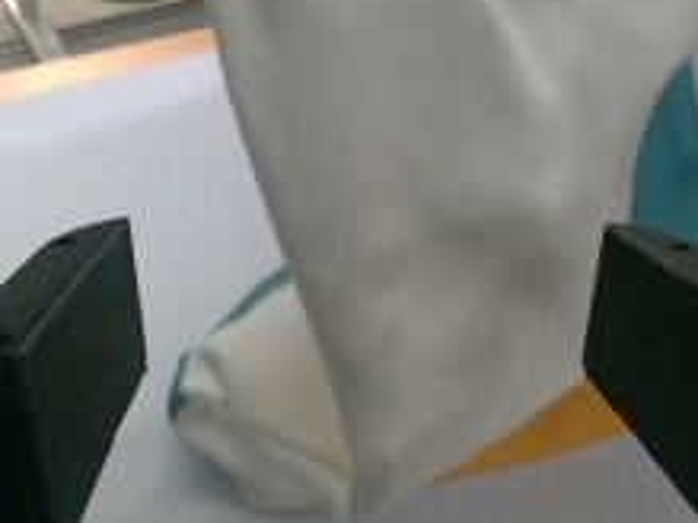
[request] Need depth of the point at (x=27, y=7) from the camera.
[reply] Approx. 164 centimetres.
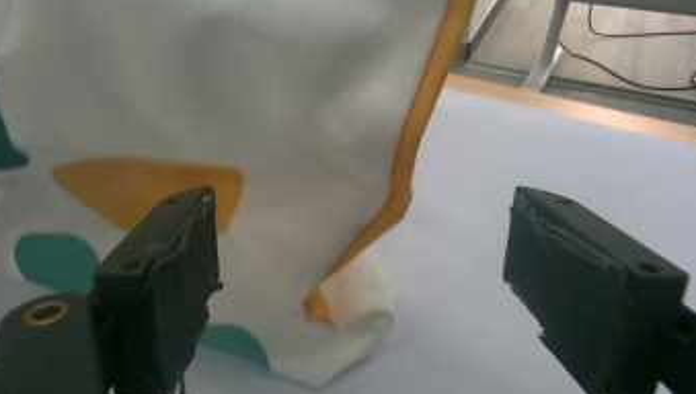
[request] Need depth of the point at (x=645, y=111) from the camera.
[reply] Approx. 153 centimetres.
